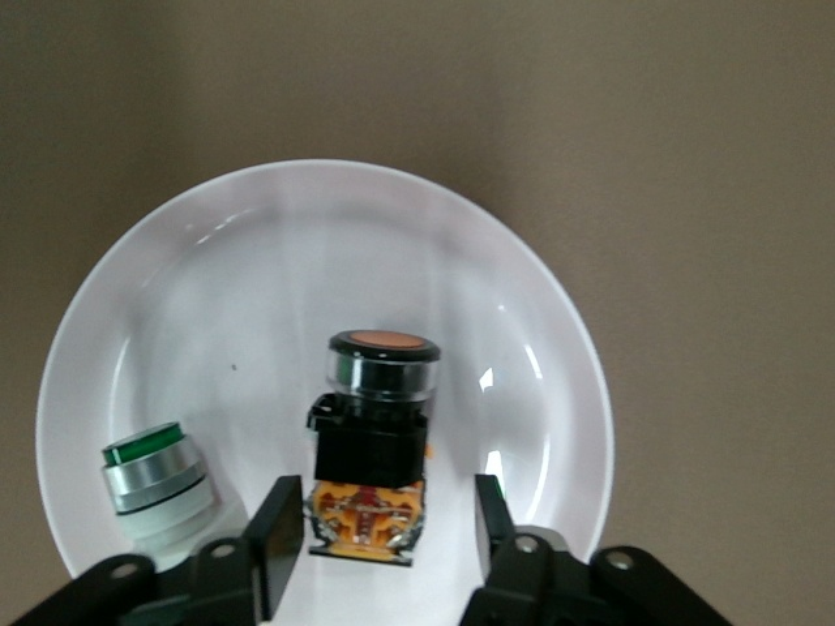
(1) Give the end-effector-frame move to the white plate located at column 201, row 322, all three parts. (in cm) A rough figure will do. Digits only. Use signs: + is left and up and forward.
Solution: 6, 6, 2
